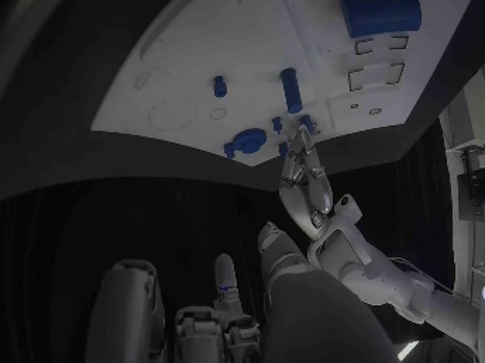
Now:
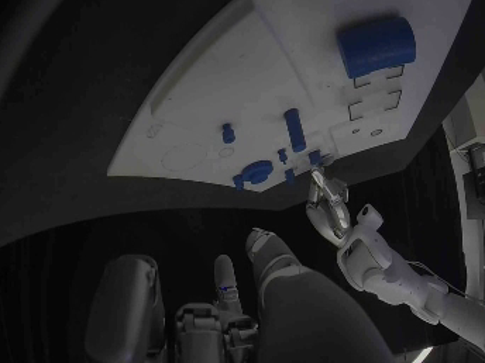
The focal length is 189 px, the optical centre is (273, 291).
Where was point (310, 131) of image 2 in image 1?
[308, 100]
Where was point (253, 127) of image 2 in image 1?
[247, 85]
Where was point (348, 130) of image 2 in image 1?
[347, 103]
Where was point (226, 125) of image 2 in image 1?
[218, 78]
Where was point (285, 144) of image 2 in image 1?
[280, 112]
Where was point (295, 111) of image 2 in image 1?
[292, 72]
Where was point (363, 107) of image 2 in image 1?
[363, 77]
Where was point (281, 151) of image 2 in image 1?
[275, 119]
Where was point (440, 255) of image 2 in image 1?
[430, 251]
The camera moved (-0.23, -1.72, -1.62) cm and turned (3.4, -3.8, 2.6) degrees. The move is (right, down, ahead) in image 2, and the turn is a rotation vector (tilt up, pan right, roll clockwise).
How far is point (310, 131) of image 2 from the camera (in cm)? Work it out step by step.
In image 1: (308, 100)
Lens distortion: too large to triangulate
Estimated depth ≈ 25.1 cm
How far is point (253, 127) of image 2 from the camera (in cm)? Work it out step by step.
In image 1: (247, 85)
Lens distortion: too large to triangulate
Estimated depth ≈ 18.6 cm
